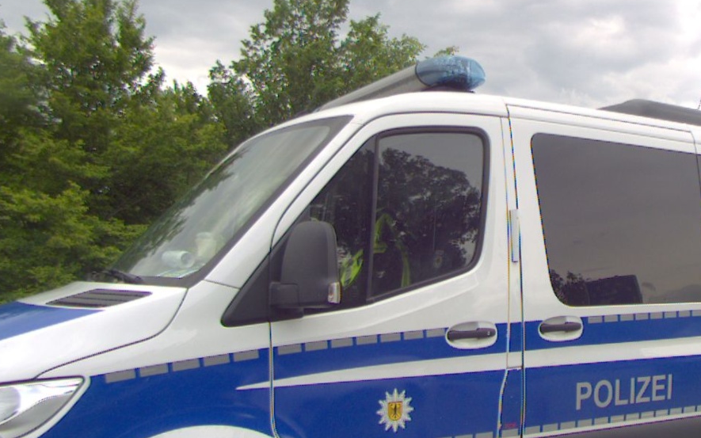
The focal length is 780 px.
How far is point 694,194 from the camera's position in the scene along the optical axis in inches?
158

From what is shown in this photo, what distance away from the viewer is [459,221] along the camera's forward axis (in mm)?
3635

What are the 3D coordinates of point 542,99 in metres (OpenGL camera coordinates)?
(0.90, 0.54, -3.64)

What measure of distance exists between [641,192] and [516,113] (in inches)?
93.3

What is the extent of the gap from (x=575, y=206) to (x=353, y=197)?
1.88 meters

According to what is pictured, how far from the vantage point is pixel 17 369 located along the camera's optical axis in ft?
8.47

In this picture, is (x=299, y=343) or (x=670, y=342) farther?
(x=670, y=342)

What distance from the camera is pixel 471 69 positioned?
3514 millimetres

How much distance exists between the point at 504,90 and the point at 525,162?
1.07ft

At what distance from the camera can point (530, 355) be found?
338 cm

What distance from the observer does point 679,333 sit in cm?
380

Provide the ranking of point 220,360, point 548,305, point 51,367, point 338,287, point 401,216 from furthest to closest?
point 338,287
point 401,216
point 548,305
point 220,360
point 51,367

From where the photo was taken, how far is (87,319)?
2702 millimetres

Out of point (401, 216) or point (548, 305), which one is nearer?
point (548, 305)

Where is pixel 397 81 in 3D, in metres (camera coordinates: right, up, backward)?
(0.22, 0.59, -3.57)

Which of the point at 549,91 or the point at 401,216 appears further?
the point at 401,216

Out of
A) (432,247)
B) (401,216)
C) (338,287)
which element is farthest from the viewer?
(338,287)

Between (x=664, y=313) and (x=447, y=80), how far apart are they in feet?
5.25

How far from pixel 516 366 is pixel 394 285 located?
1171 millimetres

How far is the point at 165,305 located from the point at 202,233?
569 millimetres

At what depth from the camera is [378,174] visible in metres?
5.14

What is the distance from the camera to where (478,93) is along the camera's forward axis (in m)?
3.51

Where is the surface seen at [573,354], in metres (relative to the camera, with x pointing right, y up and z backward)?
(1.03, -0.60, -3.49)
